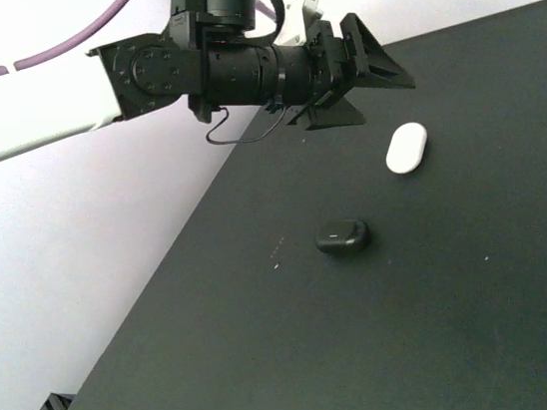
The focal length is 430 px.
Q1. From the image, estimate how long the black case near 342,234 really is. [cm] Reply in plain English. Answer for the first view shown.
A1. 6.0cm end to end.

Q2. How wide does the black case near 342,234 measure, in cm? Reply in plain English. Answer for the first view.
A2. The black case near 342,234: about 3.9cm.

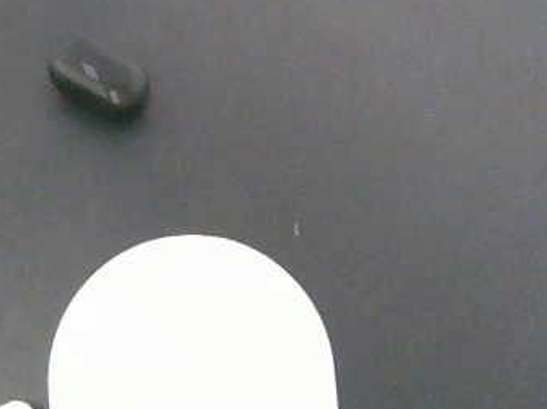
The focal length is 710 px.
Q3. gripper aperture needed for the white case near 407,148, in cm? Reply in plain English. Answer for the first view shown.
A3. Approximately 4.0cm.

